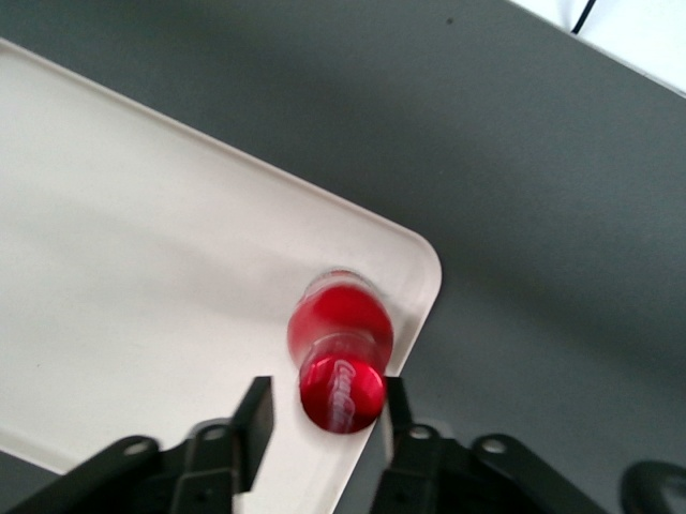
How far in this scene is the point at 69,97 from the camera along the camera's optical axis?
0.29m

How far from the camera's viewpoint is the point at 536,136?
311 millimetres

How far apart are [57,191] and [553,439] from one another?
1.384 feet

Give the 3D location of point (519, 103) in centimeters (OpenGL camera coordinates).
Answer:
(12.9, 11.6, -30.8)

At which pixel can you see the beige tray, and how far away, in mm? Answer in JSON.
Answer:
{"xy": [129, 236], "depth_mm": 299}

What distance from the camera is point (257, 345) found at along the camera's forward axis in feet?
1.01

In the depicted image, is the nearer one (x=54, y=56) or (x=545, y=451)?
(x=54, y=56)

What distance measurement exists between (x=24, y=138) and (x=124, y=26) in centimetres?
10.8

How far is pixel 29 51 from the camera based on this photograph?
0.29m

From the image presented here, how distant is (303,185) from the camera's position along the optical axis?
0.996ft

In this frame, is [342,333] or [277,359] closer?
[342,333]

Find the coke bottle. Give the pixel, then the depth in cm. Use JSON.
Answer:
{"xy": [341, 348], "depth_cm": 13.8}

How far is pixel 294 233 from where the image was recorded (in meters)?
0.30

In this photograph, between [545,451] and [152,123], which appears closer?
[152,123]

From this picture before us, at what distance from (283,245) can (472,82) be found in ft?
0.61

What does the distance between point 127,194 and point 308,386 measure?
0.779 ft

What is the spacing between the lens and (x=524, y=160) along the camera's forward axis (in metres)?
0.31

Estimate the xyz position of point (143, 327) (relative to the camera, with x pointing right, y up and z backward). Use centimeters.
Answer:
(-15.1, -5.1, -30.3)

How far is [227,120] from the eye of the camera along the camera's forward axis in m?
0.30
